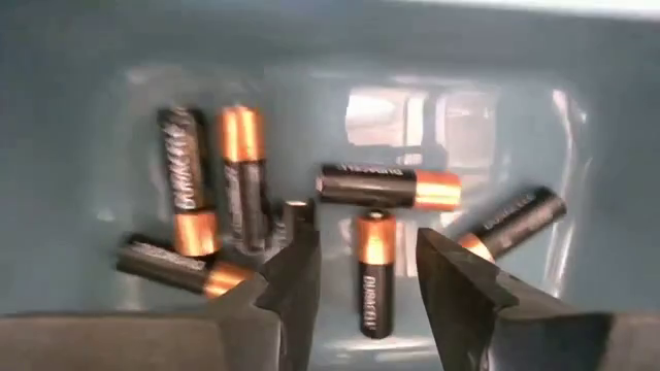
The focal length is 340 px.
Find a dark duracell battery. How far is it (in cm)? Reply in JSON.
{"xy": [537, 207], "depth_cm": 12.4}
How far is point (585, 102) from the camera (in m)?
0.12
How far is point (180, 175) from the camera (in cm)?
10.5
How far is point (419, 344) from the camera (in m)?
0.14
